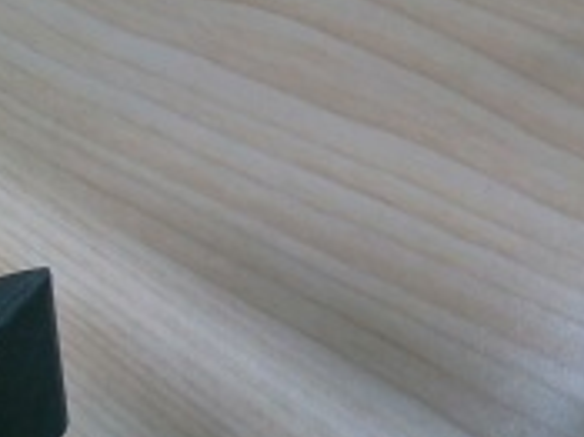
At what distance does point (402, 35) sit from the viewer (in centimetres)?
20.8

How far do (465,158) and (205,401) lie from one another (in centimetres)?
8.8

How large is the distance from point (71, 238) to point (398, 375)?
3.21 inches

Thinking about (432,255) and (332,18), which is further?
(332,18)

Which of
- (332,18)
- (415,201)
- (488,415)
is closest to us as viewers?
(488,415)

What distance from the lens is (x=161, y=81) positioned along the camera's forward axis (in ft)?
0.66

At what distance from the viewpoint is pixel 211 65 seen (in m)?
0.20

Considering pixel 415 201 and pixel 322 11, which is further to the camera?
pixel 322 11

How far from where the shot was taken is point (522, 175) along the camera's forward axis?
178 millimetres

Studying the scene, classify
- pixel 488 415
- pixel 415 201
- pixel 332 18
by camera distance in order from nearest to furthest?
pixel 488 415, pixel 415 201, pixel 332 18

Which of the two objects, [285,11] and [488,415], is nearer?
[488,415]

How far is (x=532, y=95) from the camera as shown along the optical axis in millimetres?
193

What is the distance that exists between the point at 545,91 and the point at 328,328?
0.300 feet

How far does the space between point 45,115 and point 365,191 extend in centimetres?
8.7

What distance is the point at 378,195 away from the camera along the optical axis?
0.578ft

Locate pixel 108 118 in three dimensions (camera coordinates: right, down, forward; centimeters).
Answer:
(-4.8, -2.6, 19.2)

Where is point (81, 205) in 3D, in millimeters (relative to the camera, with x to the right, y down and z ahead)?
(-51, -3, 176)

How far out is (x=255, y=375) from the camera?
150 mm

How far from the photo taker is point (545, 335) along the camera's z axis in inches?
6.01

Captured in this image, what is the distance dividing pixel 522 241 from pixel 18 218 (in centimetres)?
11.9

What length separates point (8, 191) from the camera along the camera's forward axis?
0.587 feet

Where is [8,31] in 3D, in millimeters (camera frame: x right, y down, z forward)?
(-82, -54, 213)

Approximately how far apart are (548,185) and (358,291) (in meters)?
0.06
